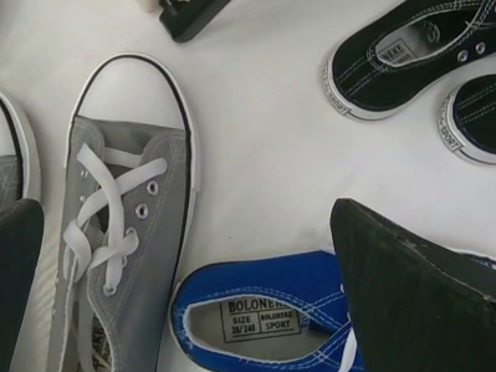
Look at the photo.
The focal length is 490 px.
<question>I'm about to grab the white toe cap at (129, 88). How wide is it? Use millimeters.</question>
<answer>58 mm</answer>
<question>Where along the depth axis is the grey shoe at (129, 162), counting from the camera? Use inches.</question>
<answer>11.7 in</answer>
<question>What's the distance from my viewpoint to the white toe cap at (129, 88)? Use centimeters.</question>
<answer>31.7 cm</answer>
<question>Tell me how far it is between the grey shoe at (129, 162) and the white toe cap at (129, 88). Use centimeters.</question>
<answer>5.1 cm</answer>
